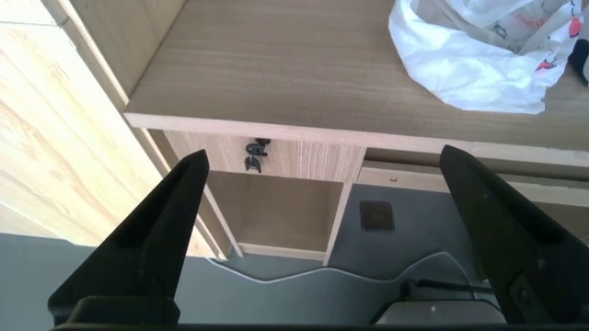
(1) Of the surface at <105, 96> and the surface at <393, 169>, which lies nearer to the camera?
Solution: surface at <105, 96>
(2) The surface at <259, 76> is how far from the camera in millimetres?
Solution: 424
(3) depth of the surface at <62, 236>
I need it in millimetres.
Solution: 940
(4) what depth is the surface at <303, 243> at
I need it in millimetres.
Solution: 908
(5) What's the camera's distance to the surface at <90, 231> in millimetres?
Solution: 856
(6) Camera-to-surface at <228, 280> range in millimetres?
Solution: 976
